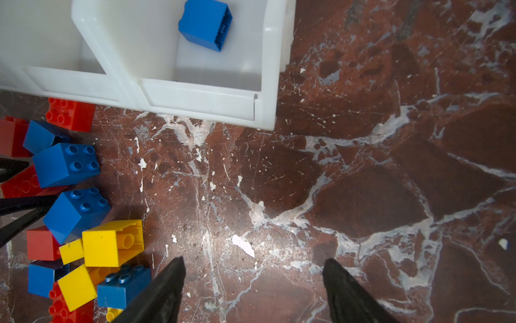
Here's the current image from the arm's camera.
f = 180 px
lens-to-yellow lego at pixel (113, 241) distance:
0.168 meters
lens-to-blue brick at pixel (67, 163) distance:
0.178 meters
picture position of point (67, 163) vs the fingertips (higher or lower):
higher
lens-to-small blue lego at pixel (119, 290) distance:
0.167 meters
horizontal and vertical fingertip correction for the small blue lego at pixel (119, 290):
0.120 meters to the left; 0.086 meters down
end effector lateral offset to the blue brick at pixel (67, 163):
0.179 meters to the left
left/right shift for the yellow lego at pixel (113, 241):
0.126 meters to the left
